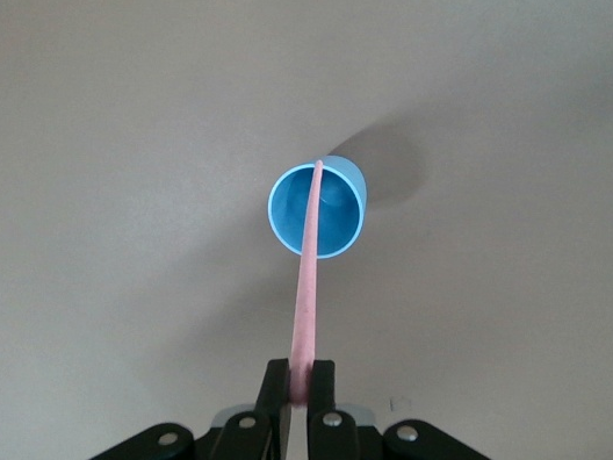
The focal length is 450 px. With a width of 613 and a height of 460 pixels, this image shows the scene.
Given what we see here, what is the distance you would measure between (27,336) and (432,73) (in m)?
0.60

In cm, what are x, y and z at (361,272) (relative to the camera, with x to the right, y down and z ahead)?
(5.9, 4.5, 47.9)

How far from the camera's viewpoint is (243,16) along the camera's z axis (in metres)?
0.42

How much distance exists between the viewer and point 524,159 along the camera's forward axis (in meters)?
0.41

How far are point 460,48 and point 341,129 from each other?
0.13m

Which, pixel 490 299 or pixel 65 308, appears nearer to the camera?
pixel 490 299

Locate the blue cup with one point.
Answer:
(317, 209)

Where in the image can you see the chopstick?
(305,287)

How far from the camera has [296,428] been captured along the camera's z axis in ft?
1.87

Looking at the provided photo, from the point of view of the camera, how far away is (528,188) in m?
0.41

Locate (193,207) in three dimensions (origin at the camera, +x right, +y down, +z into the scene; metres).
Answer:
(-0.123, -0.025, 0.499)

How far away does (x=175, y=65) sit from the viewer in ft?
1.48

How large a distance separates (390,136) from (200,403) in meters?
0.42

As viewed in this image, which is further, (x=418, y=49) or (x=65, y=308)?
(x=65, y=308)

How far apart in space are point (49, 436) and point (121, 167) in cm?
44.5

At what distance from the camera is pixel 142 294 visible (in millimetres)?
554

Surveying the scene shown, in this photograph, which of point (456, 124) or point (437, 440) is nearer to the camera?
point (437, 440)

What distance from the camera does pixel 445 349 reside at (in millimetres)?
486

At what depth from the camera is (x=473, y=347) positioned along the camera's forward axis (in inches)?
18.84
